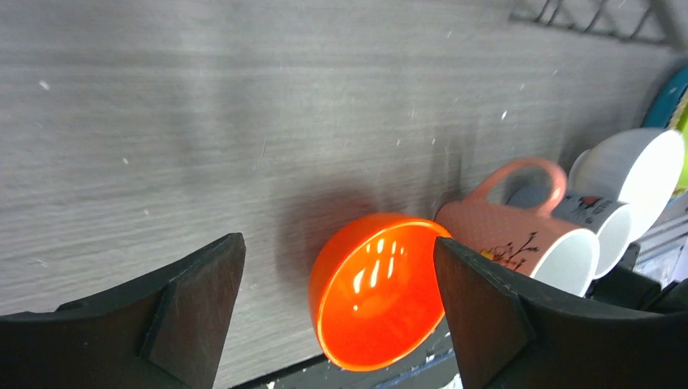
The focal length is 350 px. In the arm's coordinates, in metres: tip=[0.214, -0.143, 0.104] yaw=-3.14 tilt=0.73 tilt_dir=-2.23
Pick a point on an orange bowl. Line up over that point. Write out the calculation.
Orange bowl: pixel (373, 291)
Spot straight below the gripper: (270, 185)
Offset right in the picture ≈ 0.067 m
Offset up in the picture ≈ -0.086 m
Picture right, in the arm's axes = (cos(yaw), sin(yaw)) = (cos(-3.14), sin(-3.14)) = (-1.000, -0.002)
Picture up, in the arm's axes = (-sin(yaw), cos(yaw)) = (0.002, -1.000)
Move = offset right * picture right + offset up * picture up = 0.067 * (-1.000, -0.002) + (-0.086) * (0.002, -1.000) = (-0.067, 0.086) m
Target = tip + move = (0.214, -0.143) + (-0.067, 0.086) = (0.147, -0.057) m
Length of the move = sqrt((-0.067)^2 + 0.086^2) = 0.109 m
Already lined up (within 0.02 m)? 0.109 >= 0.02, so no
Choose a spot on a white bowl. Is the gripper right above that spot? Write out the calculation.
White bowl: pixel (626, 170)
Spot straight below the gripper: (270, 185)
Offset right in the picture ≈ 0.313 m
Offset up in the picture ≈ -0.011 m (as if seen from straight overhead; perspective puts the point's pixel above the landing spot)
Picture right, in the arm's axes = (cos(yaw), sin(yaw)) = (cos(-3.14), sin(-3.14)) = (-1.000, -0.002)
Picture up, in the arm's axes = (-sin(yaw), cos(yaw)) = (0.002, -1.000)
Move = offset right * picture right + offset up * picture up = 0.313 * (-1.000, -0.002) + (-0.011) * (0.002, -1.000) = (-0.313, 0.010) m
Target = tip + move = (0.214, -0.143) + (-0.313, 0.010) = (-0.099, -0.133) m
Length of the move = sqrt((-0.313)^2 + 0.010^2) = 0.313 m
Lined up (within 0.02 m)? 0.313 >= 0.02, so no
